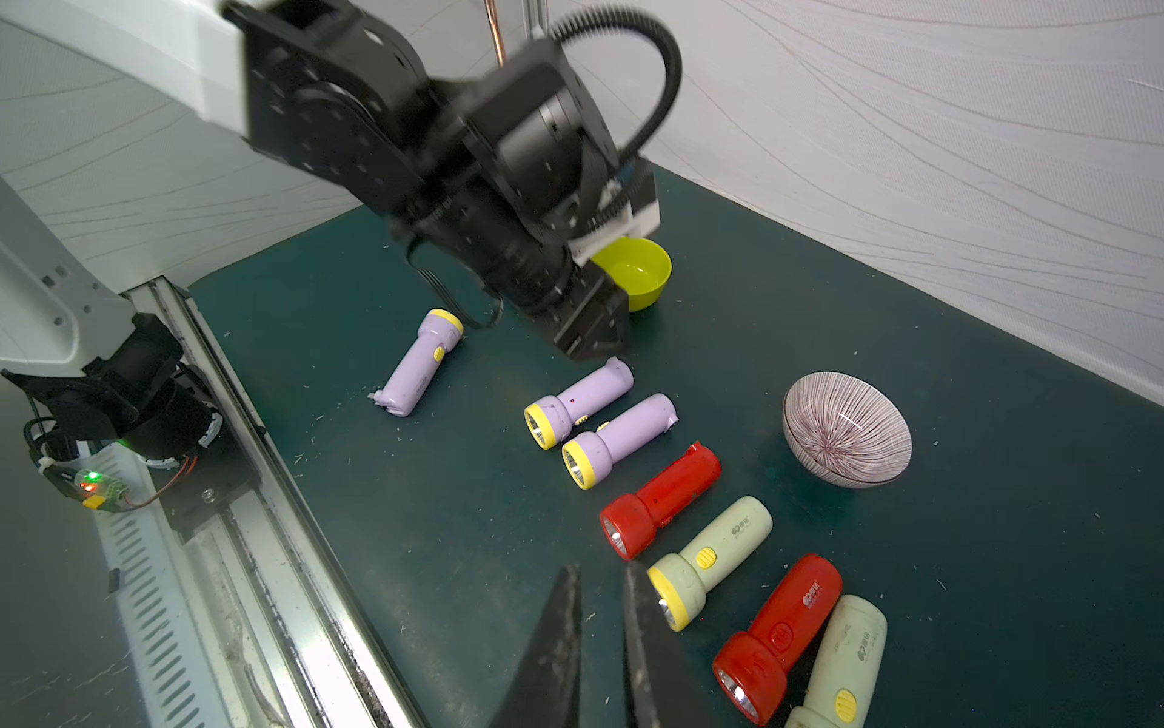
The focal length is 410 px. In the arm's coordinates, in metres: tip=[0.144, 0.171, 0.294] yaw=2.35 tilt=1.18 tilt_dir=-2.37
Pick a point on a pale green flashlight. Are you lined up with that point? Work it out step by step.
Pale green flashlight: at (705, 568)
Going straight down, the gripper lands at: (598, 691)
Error right in the picture ~ 0.086 m
Error up in the picture ~ 0.071 m
Picture right, in the arm's axes = (cos(yaw), sin(yaw)) = (cos(2.35), sin(2.35)) = (-0.703, 0.711)
Picture up, in the arm's axes = (-sin(yaw), cos(yaw)) = (-0.711, -0.703)
Move = error right * picture right + error up * picture up = 0.086 * (-0.703, 0.711) + 0.071 * (-0.711, -0.703) = (-0.111, 0.011) m
Goal = tip + move = (0.144, 0.171) + (-0.111, 0.011) = (0.033, 0.182) m
Length of the move = sqrt((-0.111)**2 + 0.011**2) = 0.112 m
Lined up (within 0.02 m)? 0.112 >= 0.02, so no
